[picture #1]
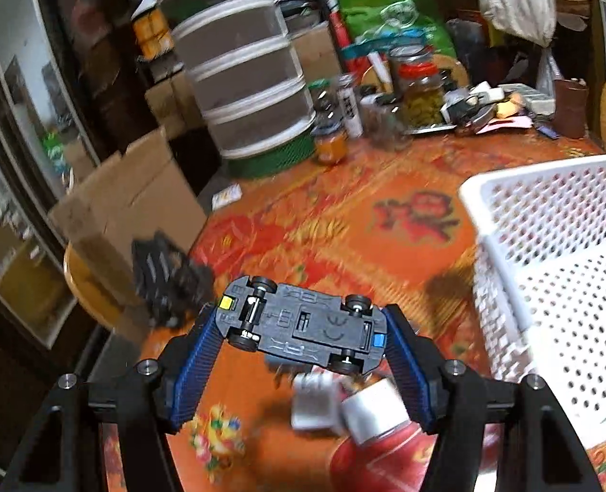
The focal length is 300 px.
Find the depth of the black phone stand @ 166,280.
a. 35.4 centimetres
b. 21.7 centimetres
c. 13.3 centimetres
a.
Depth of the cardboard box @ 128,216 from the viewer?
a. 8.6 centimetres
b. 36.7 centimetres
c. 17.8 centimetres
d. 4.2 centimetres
b.
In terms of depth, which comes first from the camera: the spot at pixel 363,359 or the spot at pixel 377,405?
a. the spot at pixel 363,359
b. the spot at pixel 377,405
a.
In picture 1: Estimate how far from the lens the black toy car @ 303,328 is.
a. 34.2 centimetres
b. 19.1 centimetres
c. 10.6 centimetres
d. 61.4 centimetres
c.
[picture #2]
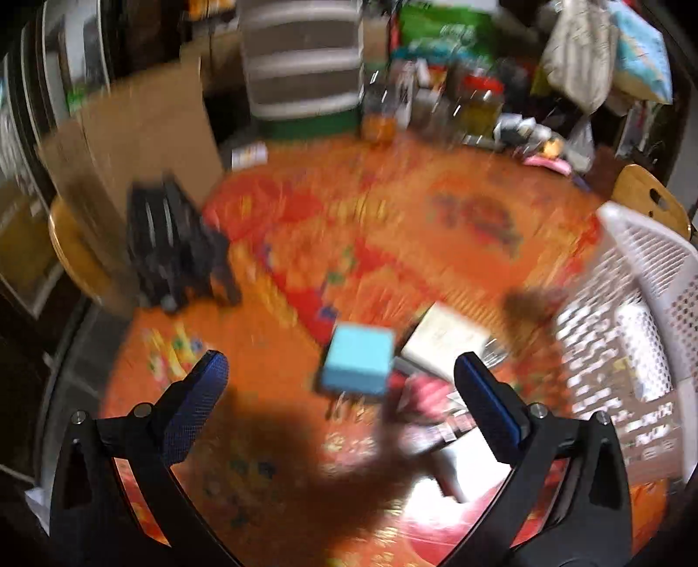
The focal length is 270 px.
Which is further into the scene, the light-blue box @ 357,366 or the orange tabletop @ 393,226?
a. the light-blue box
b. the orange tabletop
b.
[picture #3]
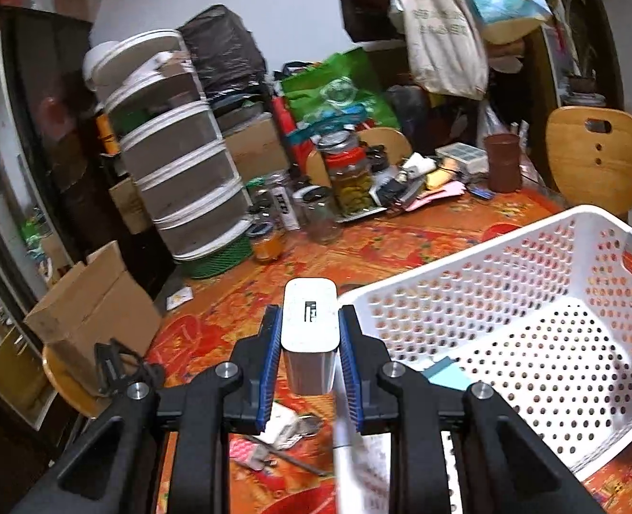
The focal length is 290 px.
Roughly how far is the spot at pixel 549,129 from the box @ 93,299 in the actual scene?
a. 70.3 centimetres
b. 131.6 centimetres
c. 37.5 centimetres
b.
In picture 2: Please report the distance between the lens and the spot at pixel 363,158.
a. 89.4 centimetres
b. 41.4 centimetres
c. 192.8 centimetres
b.
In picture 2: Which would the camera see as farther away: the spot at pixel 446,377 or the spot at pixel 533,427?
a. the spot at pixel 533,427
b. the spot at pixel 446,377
b.
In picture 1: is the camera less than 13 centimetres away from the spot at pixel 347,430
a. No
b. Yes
a.
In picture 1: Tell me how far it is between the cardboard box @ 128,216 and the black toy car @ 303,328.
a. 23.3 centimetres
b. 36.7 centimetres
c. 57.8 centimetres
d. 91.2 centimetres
b.
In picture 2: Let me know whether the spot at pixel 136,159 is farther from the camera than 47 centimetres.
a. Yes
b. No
b.
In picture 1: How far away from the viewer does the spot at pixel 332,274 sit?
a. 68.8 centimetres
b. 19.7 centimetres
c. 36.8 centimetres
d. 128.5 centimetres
c.
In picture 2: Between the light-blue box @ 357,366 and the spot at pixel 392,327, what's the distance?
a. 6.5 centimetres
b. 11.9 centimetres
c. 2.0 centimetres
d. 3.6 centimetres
a.
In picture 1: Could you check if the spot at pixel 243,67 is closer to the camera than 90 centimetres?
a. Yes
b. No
a.
